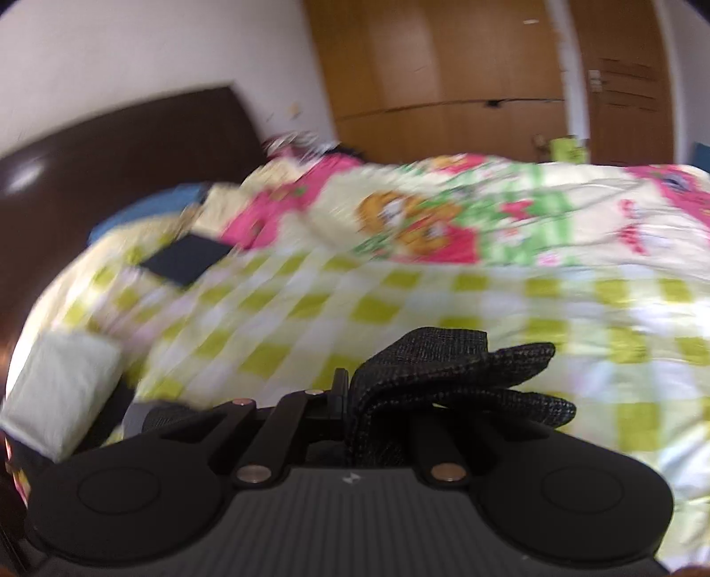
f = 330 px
pixel x=110, y=220 distance from viewpoint ... 70.4 centimetres
d(pixel x=297, y=91, the wooden wardrobe seen at x=444, y=76) ... 93.6 centimetres
farther of the wooden wardrobe seen at x=444, y=76 and the dark headboard seen at x=111, y=147 ... the wooden wardrobe
point-to-point distance the checked bedspread seen at x=400, y=302–the dark headboard seen at x=111, y=147 ... 105.3 centimetres
